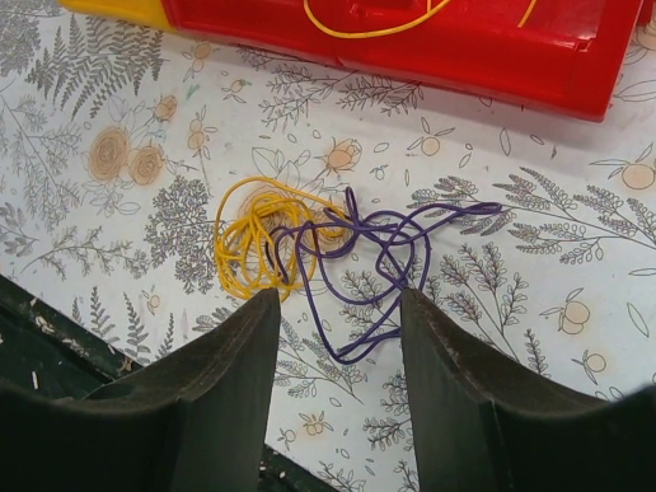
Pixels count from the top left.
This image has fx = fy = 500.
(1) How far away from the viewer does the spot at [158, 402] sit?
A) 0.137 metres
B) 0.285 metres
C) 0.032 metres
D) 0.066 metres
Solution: D)
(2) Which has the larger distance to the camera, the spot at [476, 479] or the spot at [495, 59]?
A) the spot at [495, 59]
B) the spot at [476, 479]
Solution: A)
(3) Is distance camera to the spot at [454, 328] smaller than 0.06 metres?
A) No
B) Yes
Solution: A)
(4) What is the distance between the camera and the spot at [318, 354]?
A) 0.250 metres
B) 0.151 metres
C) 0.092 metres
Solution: A)
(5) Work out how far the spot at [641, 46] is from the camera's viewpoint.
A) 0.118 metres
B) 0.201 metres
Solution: B)
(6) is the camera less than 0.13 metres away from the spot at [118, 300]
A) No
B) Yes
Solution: A)
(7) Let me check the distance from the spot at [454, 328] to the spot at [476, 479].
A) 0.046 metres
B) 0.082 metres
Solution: A)
